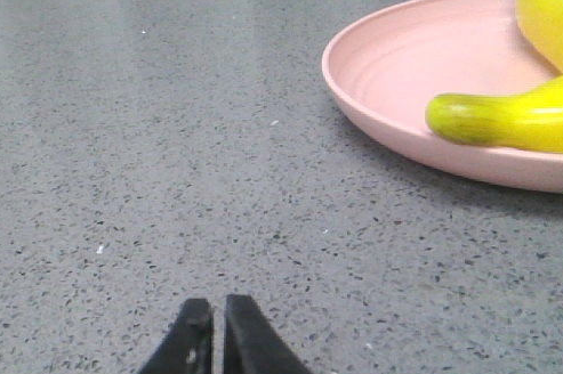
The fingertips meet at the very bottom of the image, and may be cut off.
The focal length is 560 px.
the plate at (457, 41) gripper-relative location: 0.147 m right; 0.044 m up; 0.248 m forward.
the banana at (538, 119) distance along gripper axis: 0.086 m.
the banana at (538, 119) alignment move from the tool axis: 0.108 m right; 0.032 m up.
